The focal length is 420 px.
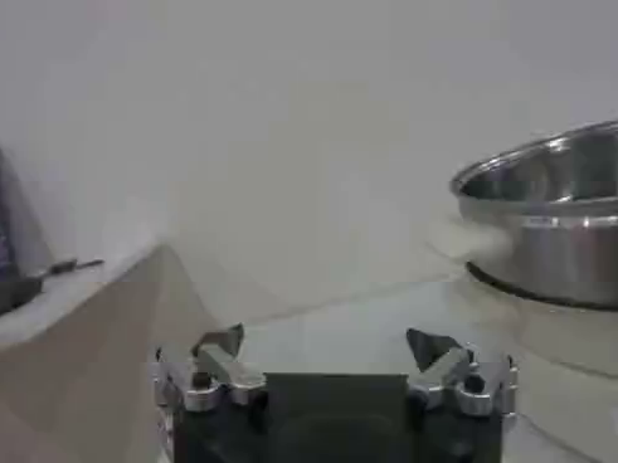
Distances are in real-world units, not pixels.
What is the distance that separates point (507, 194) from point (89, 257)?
0.711 meters

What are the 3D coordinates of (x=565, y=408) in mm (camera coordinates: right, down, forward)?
(206, 142, 332)

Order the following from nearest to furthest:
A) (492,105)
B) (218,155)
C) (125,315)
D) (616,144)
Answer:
1. (616,144)
2. (492,105)
3. (218,155)
4. (125,315)

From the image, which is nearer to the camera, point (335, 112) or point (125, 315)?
point (335, 112)

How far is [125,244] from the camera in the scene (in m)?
0.762

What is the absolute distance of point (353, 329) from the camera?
0.651m

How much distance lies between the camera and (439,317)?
0.599 metres

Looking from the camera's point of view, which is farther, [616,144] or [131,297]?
[131,297]

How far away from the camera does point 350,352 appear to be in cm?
58.9

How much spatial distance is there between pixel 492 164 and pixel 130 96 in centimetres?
57.9

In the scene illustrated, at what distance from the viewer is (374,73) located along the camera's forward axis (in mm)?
648

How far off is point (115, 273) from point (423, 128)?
20.42 inches

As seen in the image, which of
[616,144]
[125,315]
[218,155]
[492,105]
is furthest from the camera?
[125,315]

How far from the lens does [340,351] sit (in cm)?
60.0

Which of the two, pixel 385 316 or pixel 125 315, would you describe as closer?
pixel 385 316

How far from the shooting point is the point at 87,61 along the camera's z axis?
687mm

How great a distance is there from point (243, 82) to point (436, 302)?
466 millimetres

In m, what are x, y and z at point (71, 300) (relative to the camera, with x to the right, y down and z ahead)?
(-0.288, 0.083, 0.498)

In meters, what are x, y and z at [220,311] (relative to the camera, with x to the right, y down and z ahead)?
(-0.168, 0.153, 0.792)

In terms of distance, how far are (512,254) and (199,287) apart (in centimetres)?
59.8

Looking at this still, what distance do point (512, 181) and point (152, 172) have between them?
570 mm

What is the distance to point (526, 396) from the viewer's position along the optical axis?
0.363 meters

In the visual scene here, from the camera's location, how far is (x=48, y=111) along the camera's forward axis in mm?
715
